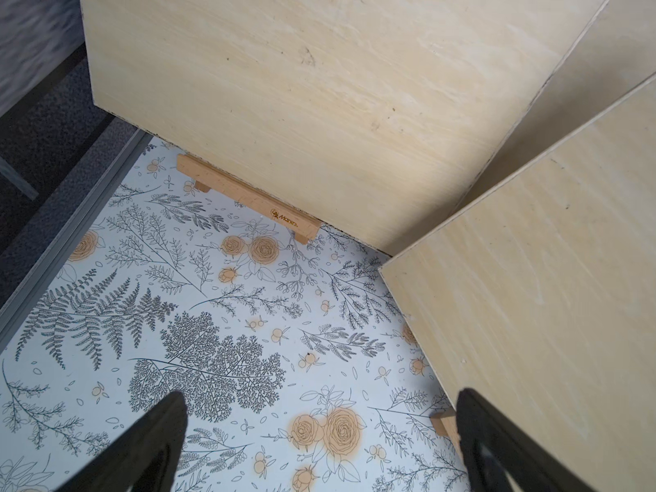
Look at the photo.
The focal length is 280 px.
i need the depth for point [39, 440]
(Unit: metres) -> Close to 0.243 m.
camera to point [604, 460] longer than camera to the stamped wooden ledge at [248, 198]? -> no
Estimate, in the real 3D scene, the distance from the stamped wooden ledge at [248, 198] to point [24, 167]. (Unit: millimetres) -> Around 243 mm, point to point.
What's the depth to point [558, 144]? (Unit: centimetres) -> I'd say 22.4 cm.
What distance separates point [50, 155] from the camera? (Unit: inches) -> 12.5 in from the camera.
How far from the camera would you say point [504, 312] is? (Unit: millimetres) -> It's 253 mm away.
